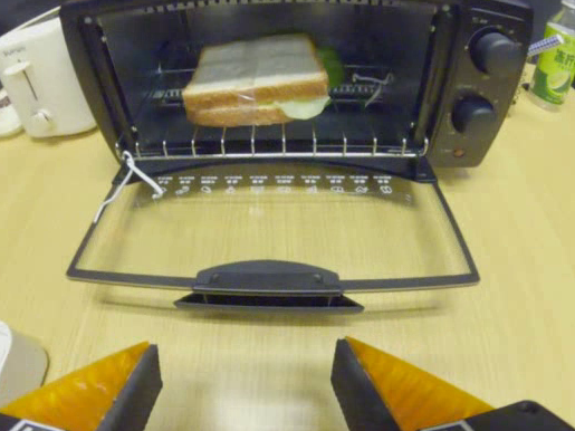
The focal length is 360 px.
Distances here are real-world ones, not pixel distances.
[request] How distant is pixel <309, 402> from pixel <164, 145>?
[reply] 8.7 inches.
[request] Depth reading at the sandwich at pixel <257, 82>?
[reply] 8.4 inches.
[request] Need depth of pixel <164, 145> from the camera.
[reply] 9.9 inches.
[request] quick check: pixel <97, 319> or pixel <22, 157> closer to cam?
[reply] Pixel <97, 319>.
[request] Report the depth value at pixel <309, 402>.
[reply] 6.8 inches.
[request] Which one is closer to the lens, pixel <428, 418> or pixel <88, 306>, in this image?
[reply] Pixel <428, 418>.
